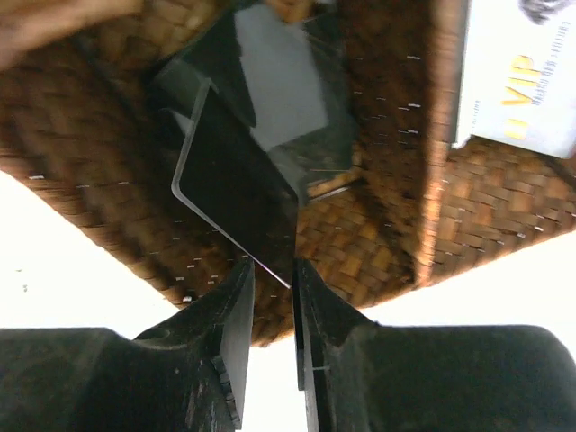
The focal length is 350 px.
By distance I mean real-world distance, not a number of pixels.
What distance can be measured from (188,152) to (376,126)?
2.96 inches

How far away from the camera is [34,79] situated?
3.64 inches

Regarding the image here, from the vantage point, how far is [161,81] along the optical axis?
0.463 ft

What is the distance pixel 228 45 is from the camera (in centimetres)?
13.7

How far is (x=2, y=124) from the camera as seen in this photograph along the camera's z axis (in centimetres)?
7.5

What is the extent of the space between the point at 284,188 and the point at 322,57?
68mm

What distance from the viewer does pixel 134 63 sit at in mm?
135

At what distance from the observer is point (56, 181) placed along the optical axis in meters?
0.09

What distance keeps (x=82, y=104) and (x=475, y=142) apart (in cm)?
19.7

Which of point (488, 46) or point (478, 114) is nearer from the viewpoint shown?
point (488, 46)

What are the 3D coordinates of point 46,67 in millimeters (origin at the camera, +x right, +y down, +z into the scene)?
(-70, -44, 100)

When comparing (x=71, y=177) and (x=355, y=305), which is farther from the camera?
(x=355, y=305)

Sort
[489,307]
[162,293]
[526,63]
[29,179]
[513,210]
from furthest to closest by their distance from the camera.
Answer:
[489,307] > [513,210] > [526,63] > [162,293] > [29,179]

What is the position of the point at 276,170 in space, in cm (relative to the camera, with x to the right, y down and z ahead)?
(-0.7, -2.5, 18.7)

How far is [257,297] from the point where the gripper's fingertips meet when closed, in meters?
0.04

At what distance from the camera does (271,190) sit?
0.571 ft

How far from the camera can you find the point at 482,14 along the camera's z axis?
5.68 inches

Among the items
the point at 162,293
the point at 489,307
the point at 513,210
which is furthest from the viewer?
the point at 489,307

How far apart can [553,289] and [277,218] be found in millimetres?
372

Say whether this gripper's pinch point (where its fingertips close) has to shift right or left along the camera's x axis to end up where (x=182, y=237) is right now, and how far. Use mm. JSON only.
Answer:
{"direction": "left", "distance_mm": 40}

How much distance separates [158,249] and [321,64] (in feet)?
0.34

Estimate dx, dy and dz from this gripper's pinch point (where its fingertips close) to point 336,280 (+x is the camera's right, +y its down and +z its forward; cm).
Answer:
(2.9, 1.2, 2.9)

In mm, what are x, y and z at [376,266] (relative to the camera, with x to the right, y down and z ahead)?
(43, 24, 179)

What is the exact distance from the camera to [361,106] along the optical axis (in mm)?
155

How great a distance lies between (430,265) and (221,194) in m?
0.10

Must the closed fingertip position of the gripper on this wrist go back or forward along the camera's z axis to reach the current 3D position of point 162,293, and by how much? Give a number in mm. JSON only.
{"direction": "back", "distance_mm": 28}

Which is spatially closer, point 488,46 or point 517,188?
point 488,46
